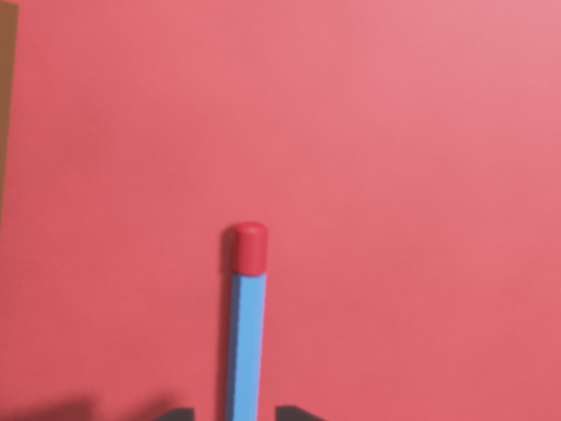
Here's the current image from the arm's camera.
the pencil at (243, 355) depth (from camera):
13.8 cm
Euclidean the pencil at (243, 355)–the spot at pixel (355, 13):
7.8 cm
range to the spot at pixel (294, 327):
14.5 cm
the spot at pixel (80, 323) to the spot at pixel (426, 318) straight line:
8.1 cm
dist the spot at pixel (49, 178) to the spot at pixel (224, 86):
4.3 cm
